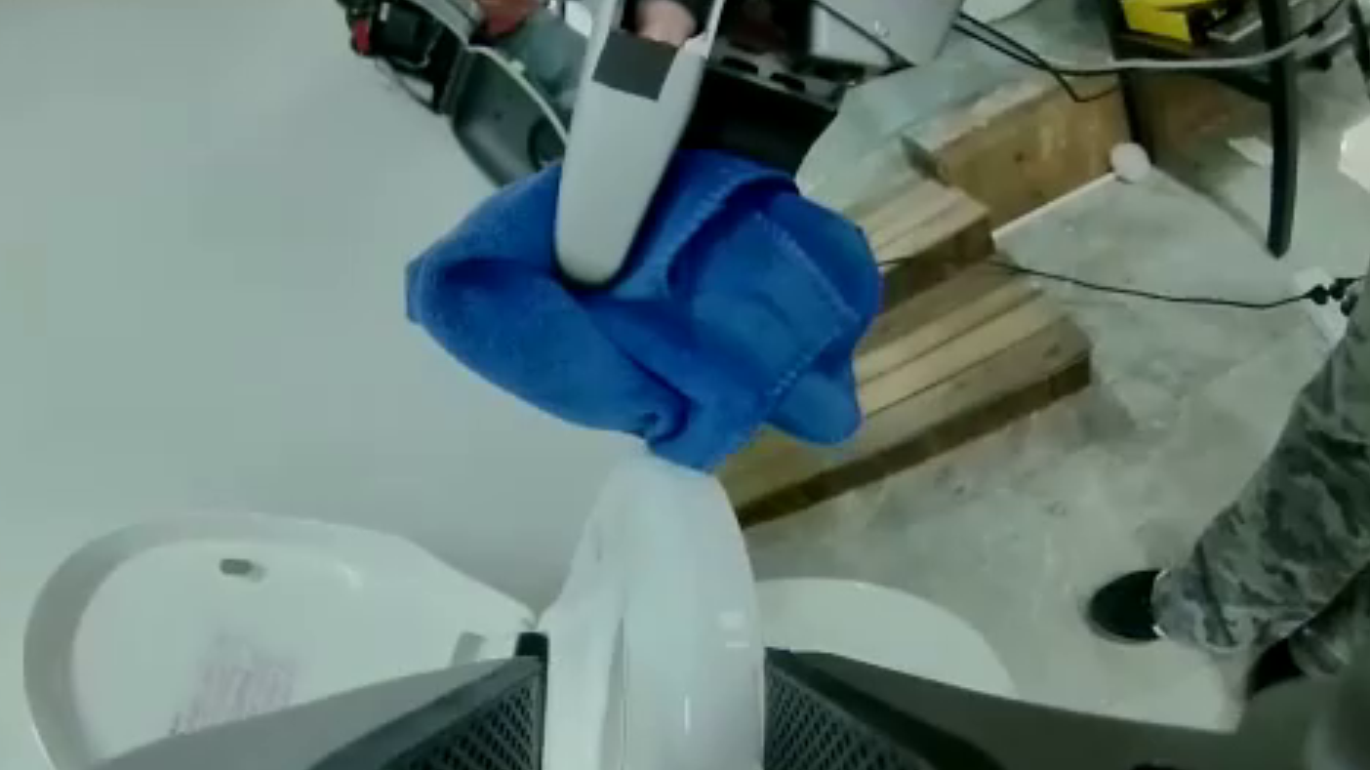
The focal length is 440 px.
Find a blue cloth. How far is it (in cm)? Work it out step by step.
Location: (730, 323)
Edge pixels: (602, 427), (708, 154)
Apparent span = sqrt((708 - 602)^2 + (427 - 154)^2) = 293 px
Real span ≈ 9.5 cm
Distance = focal length * real span / apparent span = 440 * 9.5 / 293 = 14.3 cm
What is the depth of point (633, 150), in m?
0.112
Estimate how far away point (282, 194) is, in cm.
65.9
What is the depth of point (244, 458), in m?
0.485
